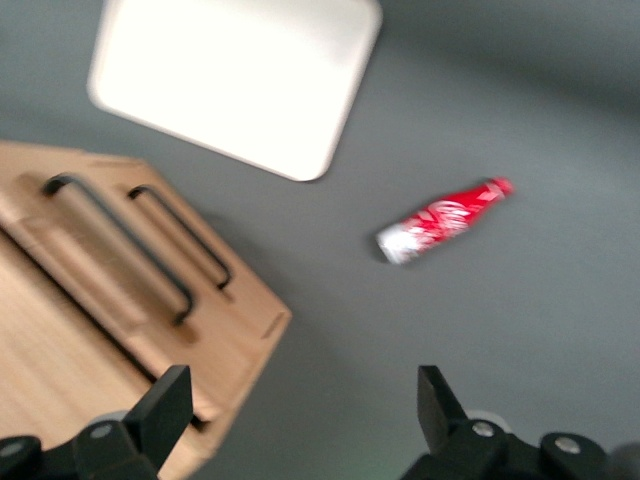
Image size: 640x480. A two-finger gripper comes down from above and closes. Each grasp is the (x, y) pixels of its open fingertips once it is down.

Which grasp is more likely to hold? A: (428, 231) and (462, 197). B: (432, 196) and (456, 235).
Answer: B

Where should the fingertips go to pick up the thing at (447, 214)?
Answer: [[433, 194], [457, 234]]

